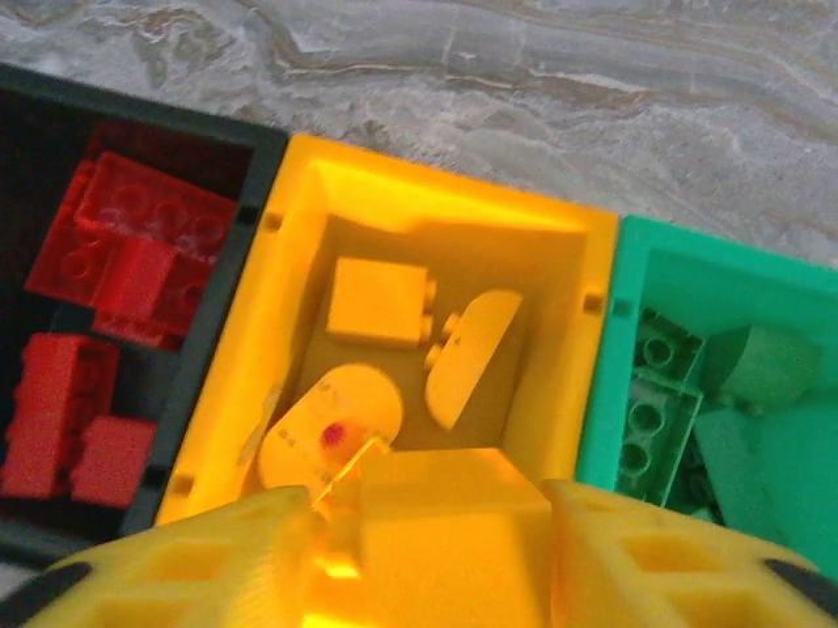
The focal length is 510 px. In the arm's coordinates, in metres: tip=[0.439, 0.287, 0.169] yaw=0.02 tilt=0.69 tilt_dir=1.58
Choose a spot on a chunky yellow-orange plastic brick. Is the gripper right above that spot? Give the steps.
Chunky yellow-orange plastic brick: pixel (452, 503)
Where the gripper would land: (426, 508)
Gap right in the image ≈ 0.003 m
Gap up in the image ≈ 0.002 m
Image right, in the arm's axes = (cos(yaw), sin(yaw)) = (cos(0.02), sin(0.02)) = (1.000, 0.020)
Image up, in the arm's axes = (-sin(yaw), cos(yaw)) = (-0.020, 1.000)
Move = gap right · image right + gap up · image up = 0.003 · (1.000, 0.020) + 0.002 · (-0.020, 1.000) = (0.003, 0.002) m
Target = tip + move = (0.439, 0.287) + (0.003, 0.002) = (0.442, 0.289) m
Distance to move = √(0.003² + 0.002²) = 0.004 m
Lined up (within 0.02 m)? 0.004 < 0.02, so yes
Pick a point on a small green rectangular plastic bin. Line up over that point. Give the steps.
Small green rectangular plastic bin: pixel (733, 262)
Where the gripper would land: (426, 508)
Gap right in the image ≈ 0.108 m
Gap up in the image ≈ 0.071 m
Image right, in the arm's axes = (cos(yaw), sin(yaw)) = (cos(0.02), sin(0.02)) = (1.000, 0.020)
Image up, in the arm's axes = (-sin(yaw), cos(yaw)) = (-0.020, 1.000)
Move = gap right · image right + gap up · image up = 0.108 · (1.000, 0.020) + 0.071 · (-0.020, 1.000) = (0.107, 0.073) m
Target = tip + move = (0.439, 0.287) + (0.107, 0.073) = (0.546, 0.360) m
Distance to move = √(0.107² + 0.073²) = 0.130 m
Lined up already (within 0.02 m)? 0.130 ≥ 0.02, so no
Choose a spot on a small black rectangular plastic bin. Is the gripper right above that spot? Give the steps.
Small black rectangular plastic bin: pixel (128, 104)
Where the gripper would land: (426, 508)
Gap right in the image ≈ -0.105 m
Gap up in the image ≈ 0.133 m
Image right, in the arm's axes = (cos(yaw), sin(yaw)) = (cos(0.02), sin(0.02)) = (1.000, 0.020)
Image up, in the arm's axes = (-sin(yaw), cos(yaw)) = (-0.020, 1.000)
Move = gap right · image right + gap up · image up = -0.105 · (1.000, 0.020) + 0.133 · (-0.020, 1.000) = (-0.108, 0.131) m
Target = tip + move = (0.439, 0.287) + (-0.108, 0.131) = (0.331, 0.418) m
Distance to move = √((-0.108)² + 0.131²) = 0.170 m
Lined up (within 0.02 m)? 0.170 ≥ 0.02, so no
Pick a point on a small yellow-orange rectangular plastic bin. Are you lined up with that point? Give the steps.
Small yellow-orange rectangular plastic bin: pixel (432, 216)
Where the gripper would land: (426, 508)
Gap right in the image ≈ 0.005 m
Gap up in the image ≈ 0.096 m
Image right, in the arm's axes = (cos(yaw), sin(yaw)) = (cos(0.02), sin(0.02)) = (1.000, 0.020)
Image up, in the arm's axes = (-sin(yaw), cos(yaw)) = (-0.020, 1.000)
Move = gap right · image right + gap up · image up = 0.005 · (1.000, 0.020) + 0.096 · (-0.020, 1.000) = (0.003, 0.096) m
Target = tip + move = (0.439, 0.287) + (0.003, 0.096) = (0.442, 0.383) m
Distance to move = √(0.003² + 0.096²) = 0.096 m
Lined up (within 0.02 m)? 0.096 ≥ 0.02, so no
